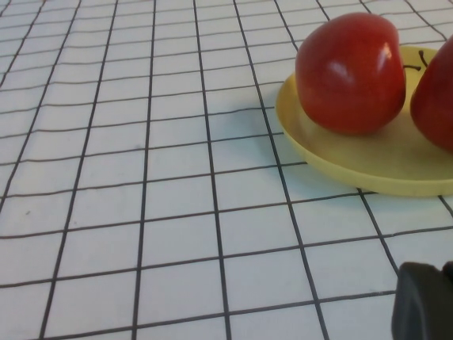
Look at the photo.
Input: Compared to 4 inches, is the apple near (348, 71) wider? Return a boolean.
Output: false
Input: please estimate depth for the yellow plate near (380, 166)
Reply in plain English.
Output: Maybe 13.0 inches.
